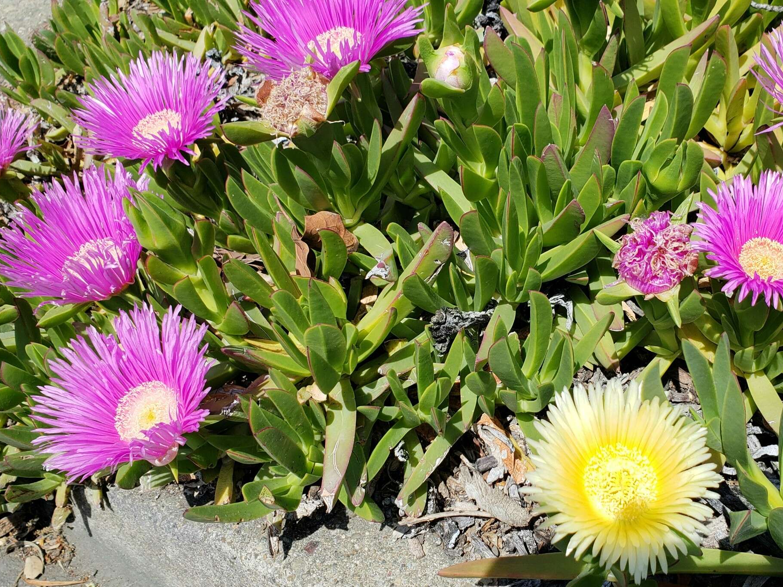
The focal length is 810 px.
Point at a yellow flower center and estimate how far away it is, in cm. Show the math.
Location: (620, 482)
Endpoints: (600, 449), (640, 515)
Span in pixels = √((640 - 600)² + (515 - 449)²) = 77 px
Physical span ≈ 3.3 cm
Distance from the camera = focal length × physical span / span in pixels = 810 × 3.3 / 77 = 34.7 cm
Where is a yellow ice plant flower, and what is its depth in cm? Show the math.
Location: (623, 478)
Endpoints: (559, 395), (683, 552)
Span in pixels = √((683 - 559)² + (552 - 395)²) = 200 px
Physical span ≈ 8.3 cm
Distance from the camera = focal length × physical span / span in pixels = 810 × 8.3 / 200 = 33.6 cm
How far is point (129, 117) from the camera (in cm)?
50.1
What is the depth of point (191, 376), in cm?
40.0
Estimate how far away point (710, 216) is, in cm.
39.4
